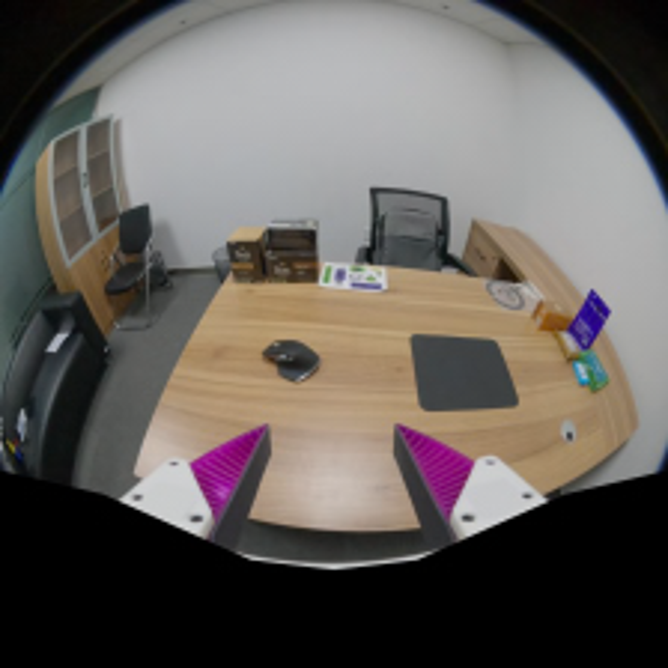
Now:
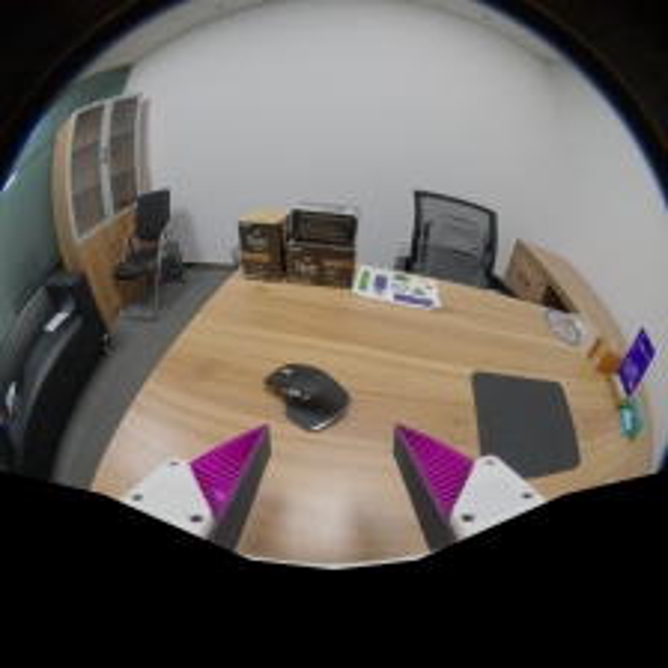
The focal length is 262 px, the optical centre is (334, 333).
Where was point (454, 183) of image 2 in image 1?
[411, 173]
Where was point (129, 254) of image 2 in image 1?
[117, 269]
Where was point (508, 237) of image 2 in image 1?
[465, 217]
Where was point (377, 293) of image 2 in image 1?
[337, 284]
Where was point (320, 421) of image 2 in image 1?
[301, 374]
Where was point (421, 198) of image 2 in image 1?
[377, 194]
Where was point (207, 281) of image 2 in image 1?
[192, 285]
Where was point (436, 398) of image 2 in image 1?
[382, 354]
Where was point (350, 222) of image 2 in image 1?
[310, 234]
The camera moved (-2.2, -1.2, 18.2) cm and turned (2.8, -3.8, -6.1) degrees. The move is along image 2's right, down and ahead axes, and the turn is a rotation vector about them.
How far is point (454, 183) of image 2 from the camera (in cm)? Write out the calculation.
Same point in image 1: (411, 173)
Lens distortion: too large to triangulate
Depth ≈ 131.8 cm
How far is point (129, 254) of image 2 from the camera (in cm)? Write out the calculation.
Same point in image 1: (117, 269)
Lens distortion: too large to triangulate
Depth ≈ 151.7 cm
